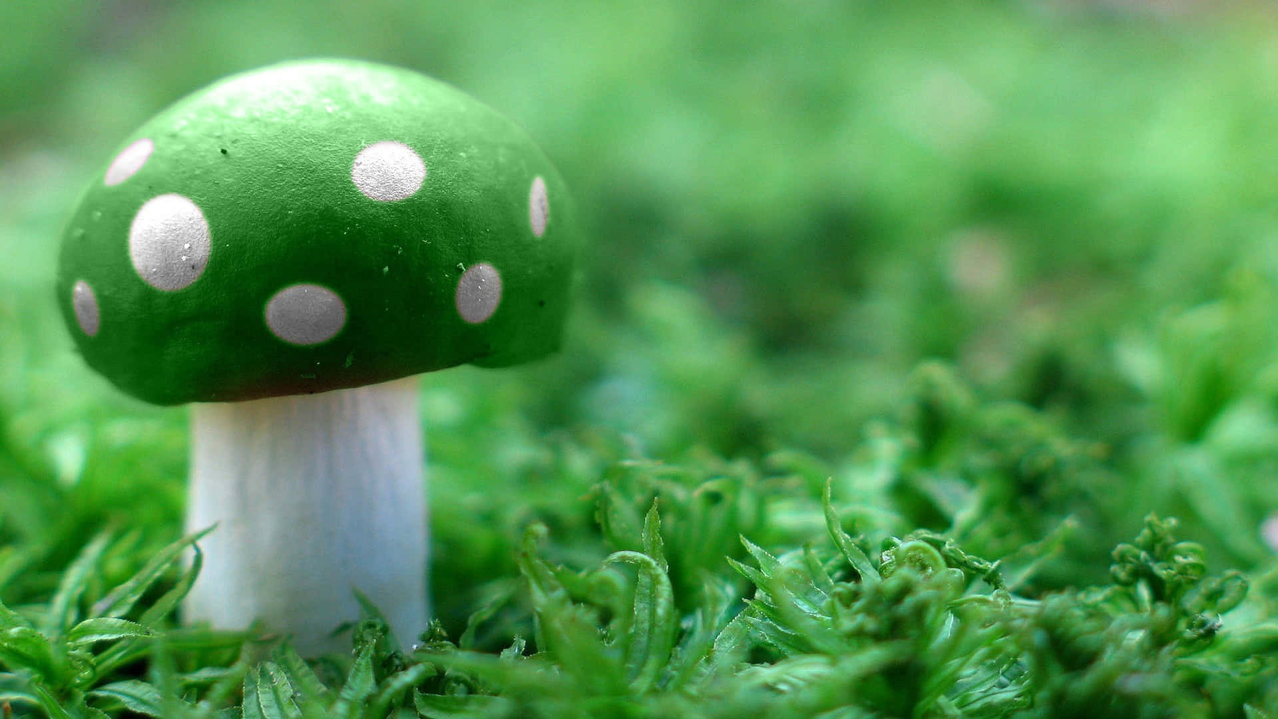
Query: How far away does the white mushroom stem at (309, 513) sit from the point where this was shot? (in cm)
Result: 8.8 cm
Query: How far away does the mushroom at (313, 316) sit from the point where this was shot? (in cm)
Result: 7.6 cm
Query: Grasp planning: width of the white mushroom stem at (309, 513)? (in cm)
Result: 1.8 cm
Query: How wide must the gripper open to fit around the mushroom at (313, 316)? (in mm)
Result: 37 mm
